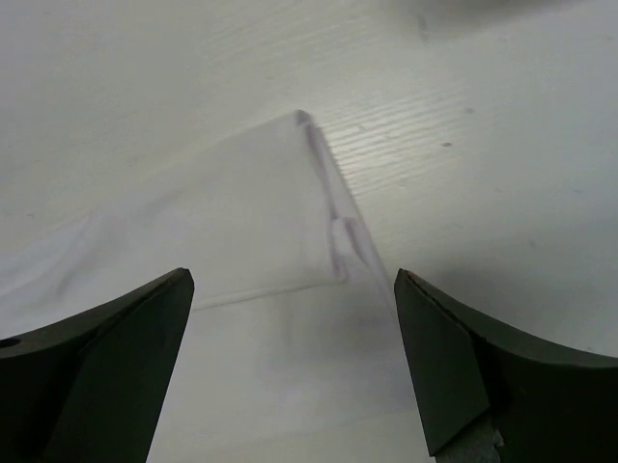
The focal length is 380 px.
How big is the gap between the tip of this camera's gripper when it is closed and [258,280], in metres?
0.114

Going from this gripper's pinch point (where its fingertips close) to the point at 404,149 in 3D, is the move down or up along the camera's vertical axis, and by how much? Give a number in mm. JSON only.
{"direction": "up", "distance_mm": 69}

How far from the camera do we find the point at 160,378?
0.118 m

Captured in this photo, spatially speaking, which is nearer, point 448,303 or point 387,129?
point 448,303

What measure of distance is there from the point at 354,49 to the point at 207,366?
0.778 feet

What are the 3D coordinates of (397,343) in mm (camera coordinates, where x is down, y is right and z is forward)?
(67, 55, 238)

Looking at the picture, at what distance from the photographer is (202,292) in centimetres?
27.2

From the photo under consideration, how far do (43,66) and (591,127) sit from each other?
1.235ft

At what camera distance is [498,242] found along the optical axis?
0.710 feet

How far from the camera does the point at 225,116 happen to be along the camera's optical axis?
0.836 ft

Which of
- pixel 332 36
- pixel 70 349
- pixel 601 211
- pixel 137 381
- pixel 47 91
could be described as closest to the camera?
pixel 70 349

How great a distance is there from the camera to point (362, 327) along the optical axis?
24.3cm

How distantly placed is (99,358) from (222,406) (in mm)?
216

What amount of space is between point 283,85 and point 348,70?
0.042 metres

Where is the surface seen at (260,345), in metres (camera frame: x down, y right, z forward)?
(0.076, -0.034, 0.263)

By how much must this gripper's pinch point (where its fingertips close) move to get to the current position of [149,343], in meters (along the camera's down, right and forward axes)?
(0.014, -0.040, -0.040)

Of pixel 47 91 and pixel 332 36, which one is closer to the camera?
pixel 332 36

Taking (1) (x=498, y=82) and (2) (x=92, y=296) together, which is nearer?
(1) (x=498, y=82)

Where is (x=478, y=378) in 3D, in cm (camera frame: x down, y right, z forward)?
(3.0, 3.5, 7.9)

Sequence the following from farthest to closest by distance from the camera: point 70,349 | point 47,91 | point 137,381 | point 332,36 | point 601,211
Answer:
point 47,91 > point 332,36 > point 601,211 > point 137,381 > point 70,349

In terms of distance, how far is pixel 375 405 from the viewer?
24.5 centimetres

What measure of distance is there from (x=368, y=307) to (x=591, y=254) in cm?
12.7

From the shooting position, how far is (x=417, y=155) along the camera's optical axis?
22.4 cm

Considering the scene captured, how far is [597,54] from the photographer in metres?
0.196

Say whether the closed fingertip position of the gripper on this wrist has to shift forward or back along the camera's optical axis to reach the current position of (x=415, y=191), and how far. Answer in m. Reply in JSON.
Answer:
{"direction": "forward", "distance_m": 0.077}

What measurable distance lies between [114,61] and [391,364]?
289mm

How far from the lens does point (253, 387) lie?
10.54 inches
